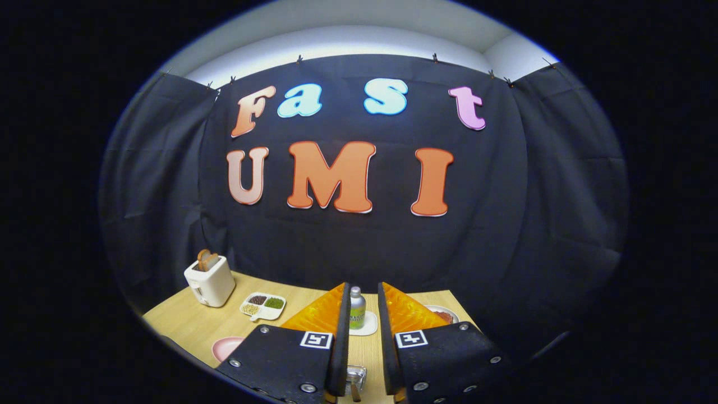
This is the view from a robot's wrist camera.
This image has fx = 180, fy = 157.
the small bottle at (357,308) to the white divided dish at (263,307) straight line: 37 centimeters.
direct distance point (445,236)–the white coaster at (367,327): 50 centimeters.
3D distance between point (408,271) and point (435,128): 69 centimeters.
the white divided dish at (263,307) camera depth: 50 centimeters.
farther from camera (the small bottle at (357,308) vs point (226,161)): Point (226,161).
